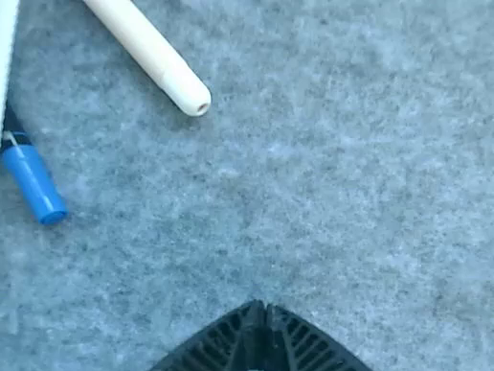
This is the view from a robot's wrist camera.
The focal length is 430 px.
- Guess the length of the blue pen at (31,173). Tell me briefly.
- Somewhere around 1.3 in.
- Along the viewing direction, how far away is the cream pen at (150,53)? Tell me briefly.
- About 5.5 in.
